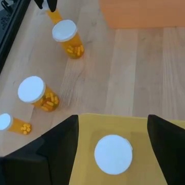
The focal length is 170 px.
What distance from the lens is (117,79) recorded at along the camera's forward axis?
0.30 meters

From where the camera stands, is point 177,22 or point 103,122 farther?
point 177,22

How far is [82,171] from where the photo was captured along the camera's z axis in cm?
25.6

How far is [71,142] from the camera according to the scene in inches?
3.49

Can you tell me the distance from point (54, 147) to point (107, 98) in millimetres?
232

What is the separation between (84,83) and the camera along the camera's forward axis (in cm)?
31.8

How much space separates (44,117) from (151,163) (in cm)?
19.9

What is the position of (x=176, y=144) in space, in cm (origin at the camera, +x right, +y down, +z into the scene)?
(3.7, 2.3, 7.2)

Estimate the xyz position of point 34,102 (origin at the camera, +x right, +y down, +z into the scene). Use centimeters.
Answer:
(-8.8, 1.5, 25.7)

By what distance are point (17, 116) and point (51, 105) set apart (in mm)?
81

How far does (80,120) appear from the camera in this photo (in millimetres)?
222

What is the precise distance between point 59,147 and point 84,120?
0.15 m

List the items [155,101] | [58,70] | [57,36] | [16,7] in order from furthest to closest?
[16,7]
[58,70]
[57,36]
[155,101]

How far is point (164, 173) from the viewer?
0.08 metres

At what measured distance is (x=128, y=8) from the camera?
0.963 feet

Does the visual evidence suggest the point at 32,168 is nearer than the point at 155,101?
Yes

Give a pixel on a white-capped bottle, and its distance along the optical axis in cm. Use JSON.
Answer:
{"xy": [113, 153], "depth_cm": 19.2}

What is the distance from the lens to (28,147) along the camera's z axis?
6.6cm
